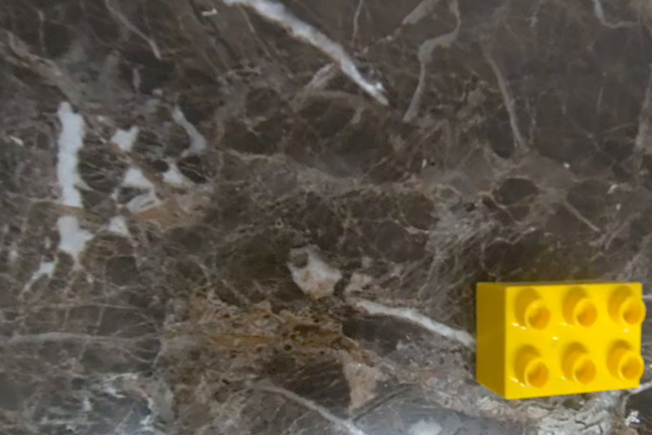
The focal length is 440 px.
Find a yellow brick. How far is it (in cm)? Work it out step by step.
Position in the image: (556, 333)
Opposite edges: (560, 284), (560, 395)
Size in the image = 395 - 284 = 111 px
Physical size ≈ 3.2 cm
Depth = focal length × physical size / size in the image = 440 × 3.2 / 111 = 12.7 cm
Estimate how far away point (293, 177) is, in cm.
13.2
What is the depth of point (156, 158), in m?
0.124
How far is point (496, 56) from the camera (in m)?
0.144
